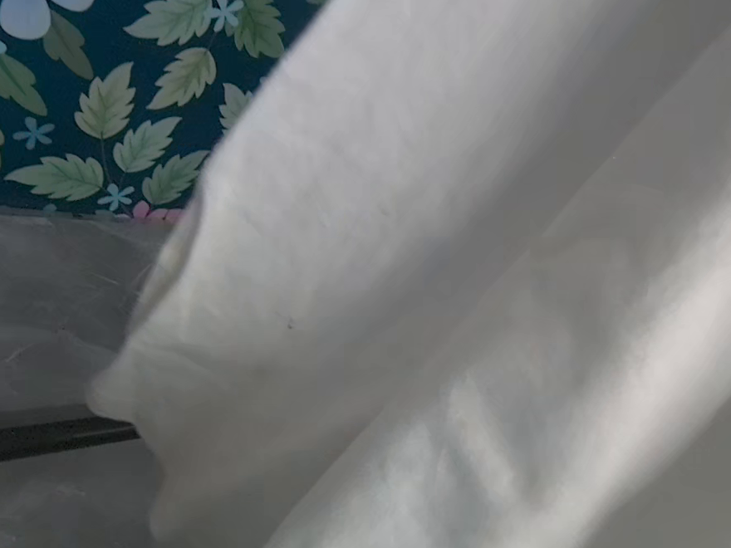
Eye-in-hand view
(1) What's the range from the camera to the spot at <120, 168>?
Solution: ~58.0 cm
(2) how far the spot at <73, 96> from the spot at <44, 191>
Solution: ~9.3 cm
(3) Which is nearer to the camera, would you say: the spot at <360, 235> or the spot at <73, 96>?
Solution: The spot at <360, 235>
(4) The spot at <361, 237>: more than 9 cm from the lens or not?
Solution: Yes
